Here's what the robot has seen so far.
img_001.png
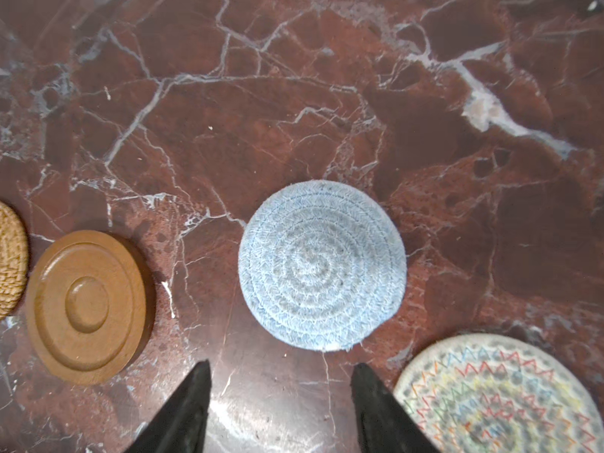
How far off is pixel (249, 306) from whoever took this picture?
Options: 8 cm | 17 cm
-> 17 cm
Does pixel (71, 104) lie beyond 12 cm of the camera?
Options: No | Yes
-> Yes
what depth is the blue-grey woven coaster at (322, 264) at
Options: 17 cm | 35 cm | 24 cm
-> 17 cm
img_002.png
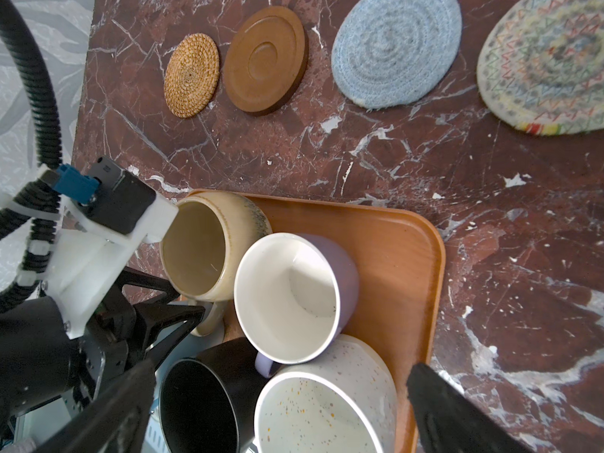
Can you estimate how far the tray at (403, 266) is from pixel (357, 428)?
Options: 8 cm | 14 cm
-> 14 cm
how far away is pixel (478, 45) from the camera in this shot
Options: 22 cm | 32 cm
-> 22 cm
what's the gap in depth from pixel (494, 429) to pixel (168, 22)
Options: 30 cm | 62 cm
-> 30 cm
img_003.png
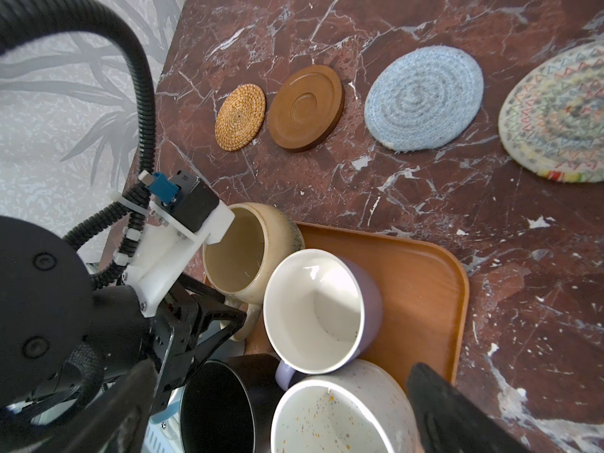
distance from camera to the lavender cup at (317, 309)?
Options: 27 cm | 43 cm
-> 27 cm
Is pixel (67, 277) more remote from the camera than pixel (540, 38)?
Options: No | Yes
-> No
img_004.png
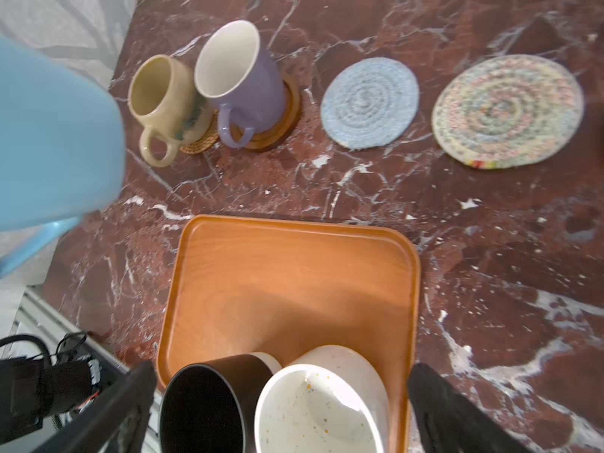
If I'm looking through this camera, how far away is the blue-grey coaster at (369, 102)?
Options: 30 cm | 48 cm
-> 30 cm
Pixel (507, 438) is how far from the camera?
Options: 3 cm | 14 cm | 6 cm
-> 6 cm
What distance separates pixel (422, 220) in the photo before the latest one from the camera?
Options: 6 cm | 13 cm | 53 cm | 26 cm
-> 26 cm
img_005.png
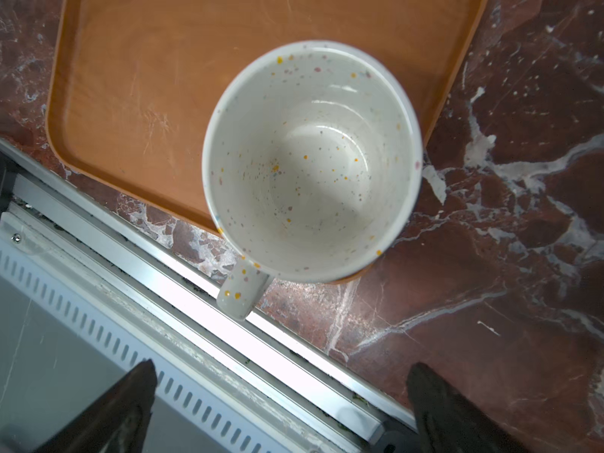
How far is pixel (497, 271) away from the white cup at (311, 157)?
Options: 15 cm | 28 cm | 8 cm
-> 15 cm
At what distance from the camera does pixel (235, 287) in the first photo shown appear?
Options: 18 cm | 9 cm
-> 18 cm
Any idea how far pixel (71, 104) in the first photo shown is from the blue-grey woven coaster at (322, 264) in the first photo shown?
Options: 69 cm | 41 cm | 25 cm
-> 25 cm
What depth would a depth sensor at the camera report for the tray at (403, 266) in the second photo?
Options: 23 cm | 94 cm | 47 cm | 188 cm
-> 23 cm
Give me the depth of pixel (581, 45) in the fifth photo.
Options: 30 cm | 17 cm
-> 17 cm
